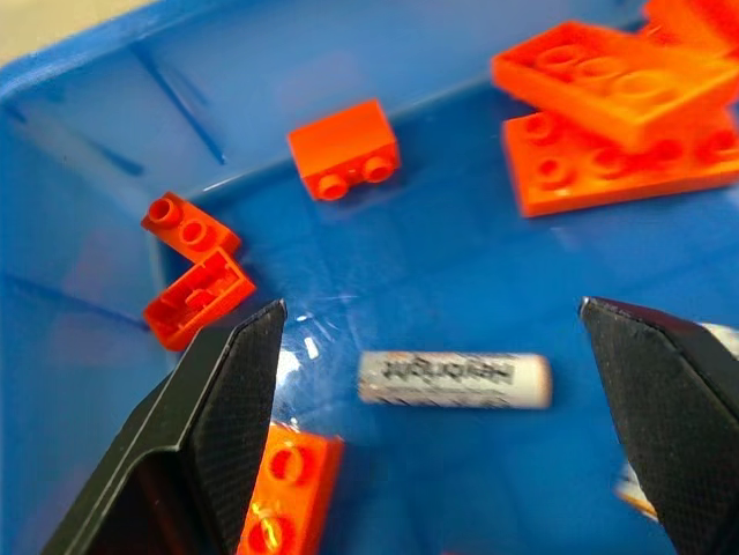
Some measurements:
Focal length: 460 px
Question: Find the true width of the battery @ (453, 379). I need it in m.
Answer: roughly 0.015 m

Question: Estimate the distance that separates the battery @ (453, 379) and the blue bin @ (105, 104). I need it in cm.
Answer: roughly 12.7 cm

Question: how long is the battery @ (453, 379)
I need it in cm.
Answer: roughly 5.3 cm

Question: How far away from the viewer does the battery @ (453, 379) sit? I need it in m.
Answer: roughly 0.127 m

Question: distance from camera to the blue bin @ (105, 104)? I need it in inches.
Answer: roughly 5.2 in

